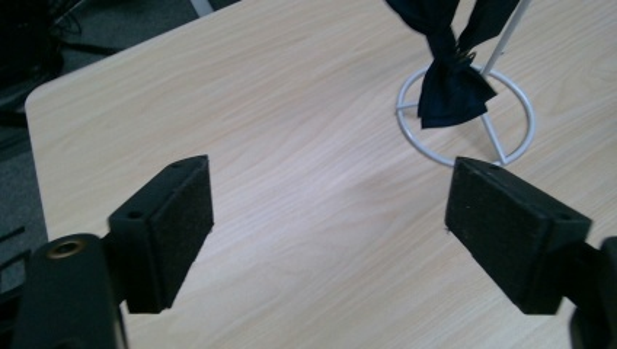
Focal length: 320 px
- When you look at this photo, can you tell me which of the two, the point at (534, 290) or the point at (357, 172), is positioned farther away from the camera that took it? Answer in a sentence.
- The point at (357, 172) is the more distant one.
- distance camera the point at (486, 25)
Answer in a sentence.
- It's roughly 19.3 cm from the lens.
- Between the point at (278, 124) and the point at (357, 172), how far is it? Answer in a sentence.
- It comes to 10.1 cm.
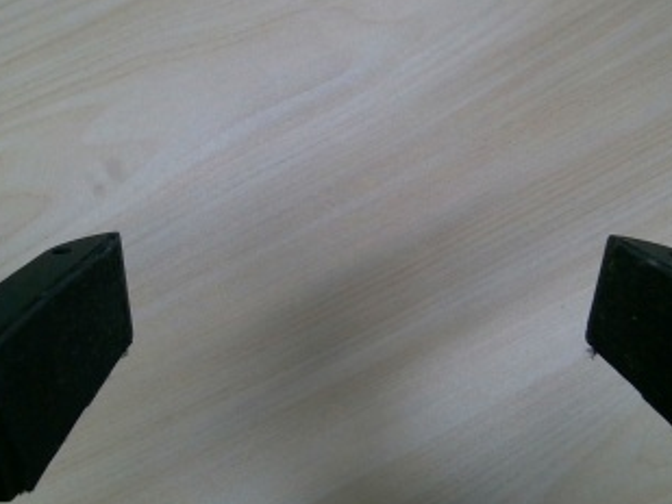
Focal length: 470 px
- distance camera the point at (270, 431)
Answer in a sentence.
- It's roughly 15.2 cm from the lens.
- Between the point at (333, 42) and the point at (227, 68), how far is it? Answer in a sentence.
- It comes to 3.9 cm.
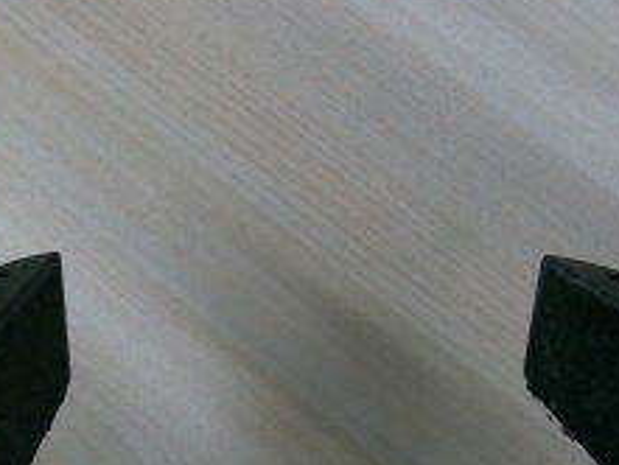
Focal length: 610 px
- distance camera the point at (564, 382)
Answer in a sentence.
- It's roughly 9.5 cm from the lens.
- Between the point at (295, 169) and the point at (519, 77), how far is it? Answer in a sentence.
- It comes to 5.7 cm.
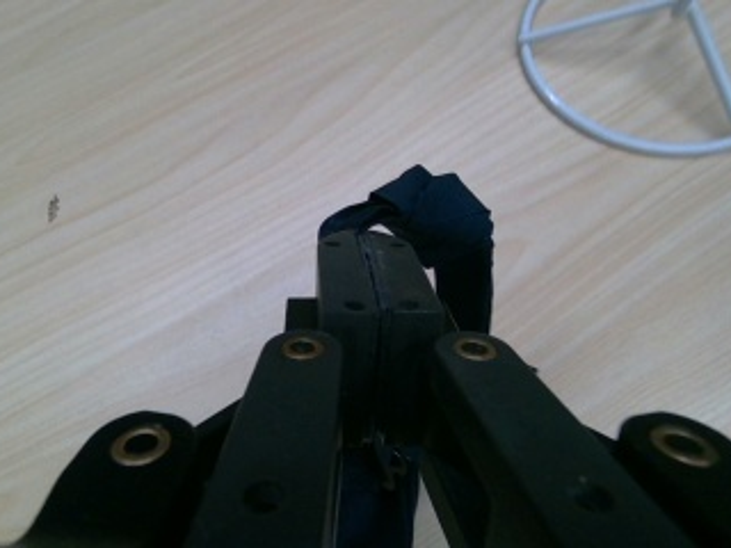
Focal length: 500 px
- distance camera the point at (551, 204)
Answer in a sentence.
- It's roughly 24.2 cm from the lens.
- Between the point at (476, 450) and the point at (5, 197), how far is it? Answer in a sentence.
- It comes to 28.4 cm.
